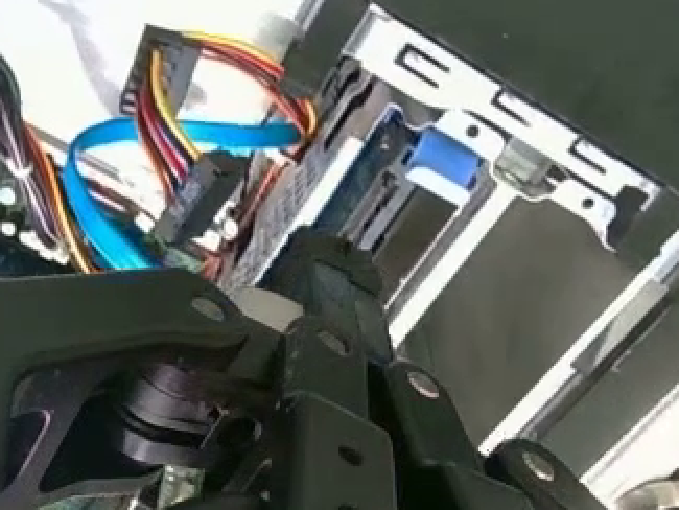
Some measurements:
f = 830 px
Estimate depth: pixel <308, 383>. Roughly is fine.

11 centimetres

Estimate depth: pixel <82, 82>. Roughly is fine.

36 centimetres

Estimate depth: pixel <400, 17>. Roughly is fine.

18 centimetres

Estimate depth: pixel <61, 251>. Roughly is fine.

34 centimetres

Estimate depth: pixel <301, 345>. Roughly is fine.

12 centimetres

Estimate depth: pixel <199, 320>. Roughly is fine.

11 centimetres

